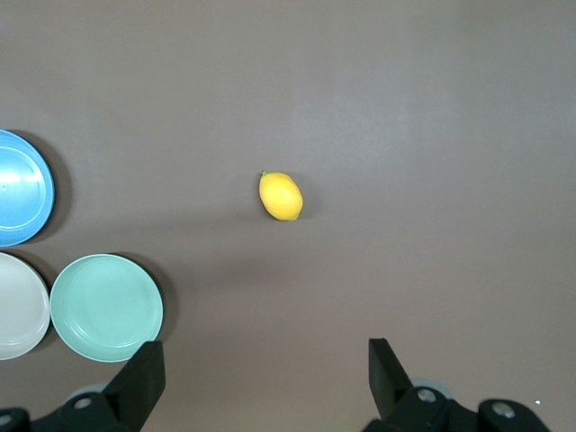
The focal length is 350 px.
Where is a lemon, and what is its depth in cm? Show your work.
Location: (281, 195)
Opposite edges: (281, 173), (281, 220)
Span in the image = 220 - 173 = 47 px
Actual span ~ 7.5 cm
Depth = focal length * actual span / span in the image = 350 * 7.5 / 47 = 55.9 cm
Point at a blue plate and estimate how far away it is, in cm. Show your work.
Location: (27, 184)
Opposite edges: (27, 142), (27, 239)
Span in the image = 239 - 142 = 97 px
Actual span ~ 16.4 cm
Depth = focal length * actual span / span in the image = 350 * 16.4 / 97 = 59.2 cm
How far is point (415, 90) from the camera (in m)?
0.56
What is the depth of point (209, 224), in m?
0.60
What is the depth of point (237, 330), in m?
0.63
